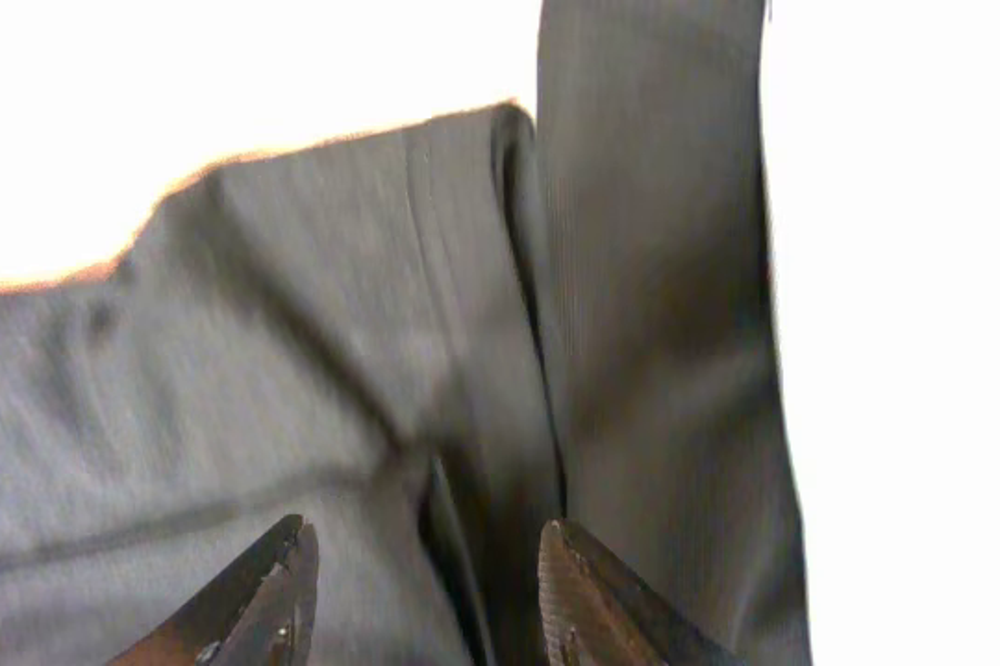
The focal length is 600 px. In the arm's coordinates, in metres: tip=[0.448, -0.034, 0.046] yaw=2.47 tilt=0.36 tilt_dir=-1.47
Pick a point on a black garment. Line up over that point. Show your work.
Black garment: at (471, 295)
Spot straight below the gripper: (481, 440)
Gap right in the image: about -0.002 m
Gap up in the image: about 0.035 m
Image right, in the arm's axes = (cos(yaw), sin(yaw)) = (cos(2.47), sin(2.47)) = (-0.783, 0.622)
Image up, in the arm's axes = (-sin(yaw), cos(yaw)) = (-0.622, -0.783)
Move = gap right * image right + gap up * image up = -0.002 * (-0.783, 0.622) + 0.035 * (-0.622, -0.783) = (-0.020, -0.029) m
Goal = tip + move = (0.448, -0.034) + (-0.020, -0.029) = (0.428, -0.063) m
Length of the move = sqrt((-0.020)^2 + (-0.029)^2) = 0.035 m
Already lined up (within 0.02 m)? 0.035 >= 0.02, so no
